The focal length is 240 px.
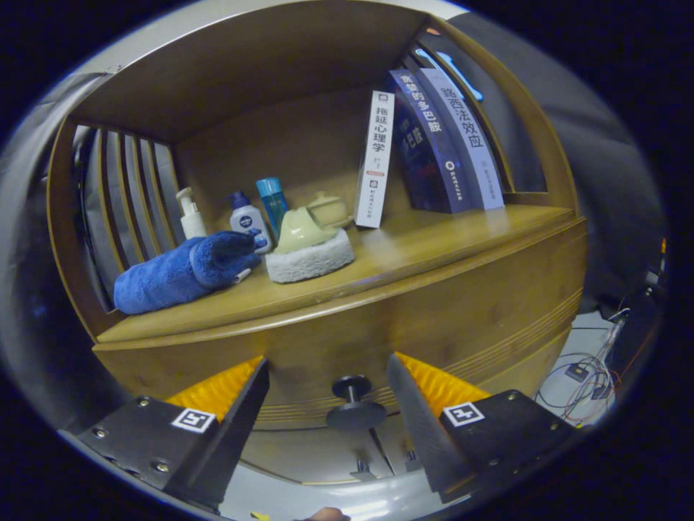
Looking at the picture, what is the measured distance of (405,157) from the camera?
384 millimetres

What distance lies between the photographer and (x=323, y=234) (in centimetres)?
18.9

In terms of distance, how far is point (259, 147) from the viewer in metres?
0.43

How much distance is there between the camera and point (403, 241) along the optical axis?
0.21 metres

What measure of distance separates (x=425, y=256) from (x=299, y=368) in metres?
0.12

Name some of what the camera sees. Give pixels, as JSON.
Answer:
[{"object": "slatted side panel", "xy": [131, 195]}, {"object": "small dark box", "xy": [576, 373]}]

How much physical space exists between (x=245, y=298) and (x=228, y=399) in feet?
0.33

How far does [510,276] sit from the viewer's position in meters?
0.14

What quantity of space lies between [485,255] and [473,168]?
0.17m

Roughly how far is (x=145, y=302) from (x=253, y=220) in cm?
26.6

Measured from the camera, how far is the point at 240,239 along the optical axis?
0.29 m

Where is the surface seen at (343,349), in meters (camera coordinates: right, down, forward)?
(-0.001, 0.063, 0.138)

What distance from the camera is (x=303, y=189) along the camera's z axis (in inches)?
18.41

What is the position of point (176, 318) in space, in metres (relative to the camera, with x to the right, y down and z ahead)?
(-0.146, 0.055, 0.158)

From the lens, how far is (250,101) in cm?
36.7

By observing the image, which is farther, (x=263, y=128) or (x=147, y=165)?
(x=263, y=128)

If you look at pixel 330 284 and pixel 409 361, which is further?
pixel 330 284

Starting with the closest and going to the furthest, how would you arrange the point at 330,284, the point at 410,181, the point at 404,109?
the point at 330,284
the point at 404,109
the point at 410,181
